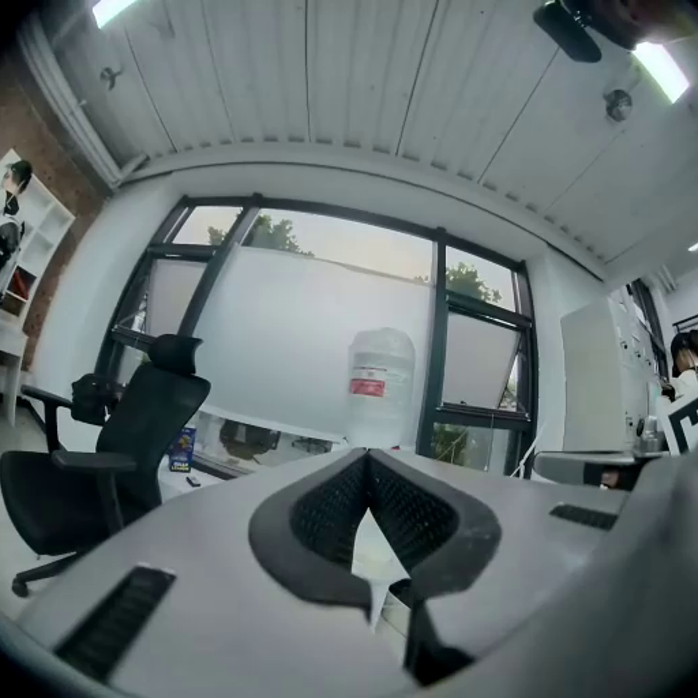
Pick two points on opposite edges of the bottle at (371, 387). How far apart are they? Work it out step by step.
Actual span ~ 23.1 cm
Edge pixels: (347, 386), (411, 389)
Span in pixels = sqrt((411 - 347)**2 + (389 - 386)**2) = 64 px
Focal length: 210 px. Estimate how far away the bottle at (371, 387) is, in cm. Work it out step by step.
Depth = focal length * actual span / span in pixels = 210 * 23.1 / 64 = 75.8 cm
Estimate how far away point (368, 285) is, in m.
1.428
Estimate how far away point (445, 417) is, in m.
1.220
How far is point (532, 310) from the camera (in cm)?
149.0
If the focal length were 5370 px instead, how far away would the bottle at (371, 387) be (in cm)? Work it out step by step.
Depth = focal length * actual span / span in pixels = 5370 * 23.1 / 64 = 1938.2 cm
